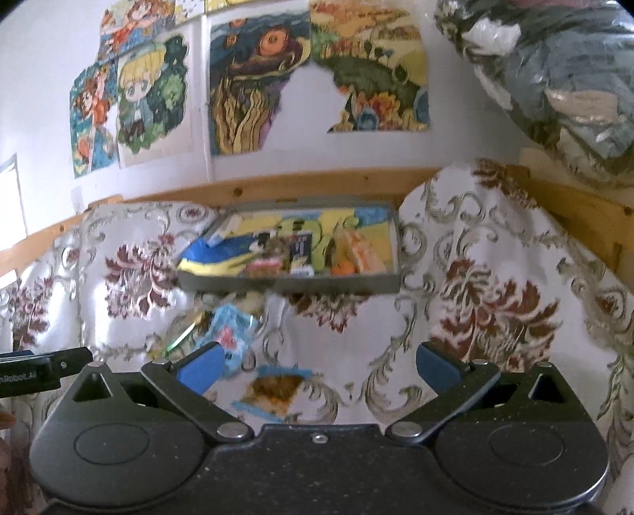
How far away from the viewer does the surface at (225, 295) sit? 0.457 m
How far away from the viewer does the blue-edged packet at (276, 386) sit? 0.327 m
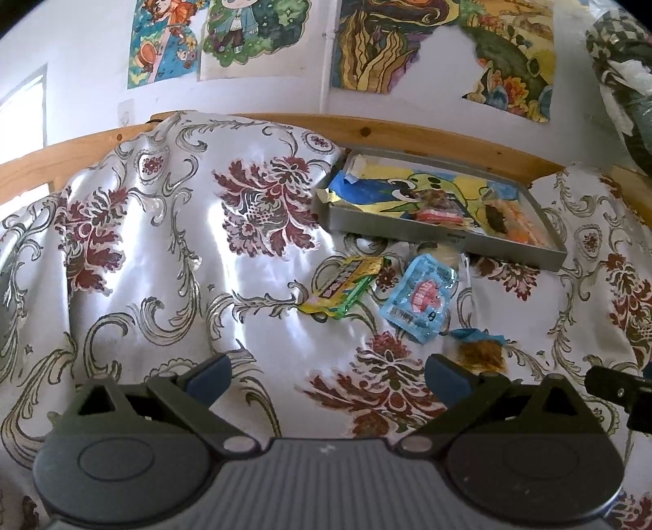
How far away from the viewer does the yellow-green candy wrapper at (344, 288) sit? 0.325 m
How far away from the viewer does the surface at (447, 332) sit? 0.310 m
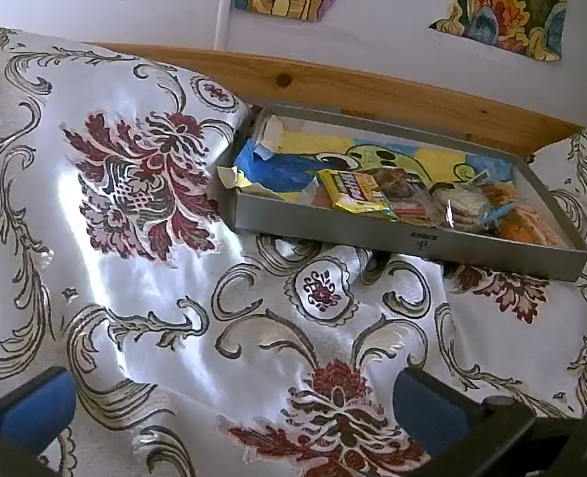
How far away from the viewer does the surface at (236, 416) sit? 0.276 m
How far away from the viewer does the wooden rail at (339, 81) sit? 0.635 m
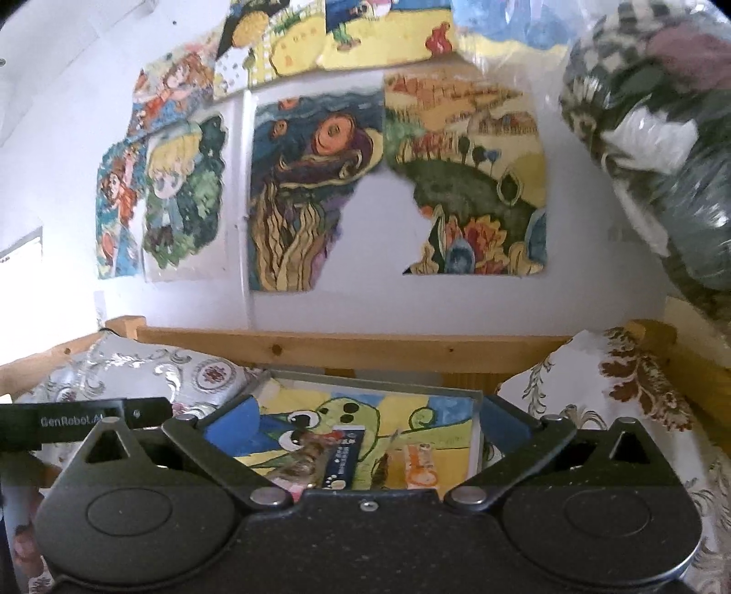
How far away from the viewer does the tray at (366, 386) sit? 0.517 m
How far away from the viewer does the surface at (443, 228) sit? 0.534 m
